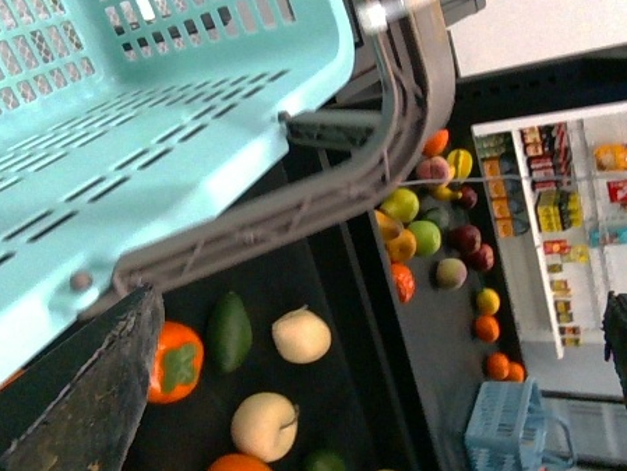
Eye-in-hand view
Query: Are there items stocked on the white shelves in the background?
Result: Yes, the white shelves hold a variety of packaged items.
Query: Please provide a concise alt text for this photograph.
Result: A tilted view of a pale teal basket above a dark display of assorted fruit, with stocked white shelves in the background.
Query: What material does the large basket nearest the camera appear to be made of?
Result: It appears to be made of moulded plastic.
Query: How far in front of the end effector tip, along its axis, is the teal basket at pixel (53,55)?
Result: 297 millimeters
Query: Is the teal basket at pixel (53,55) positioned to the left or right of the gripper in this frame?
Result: left
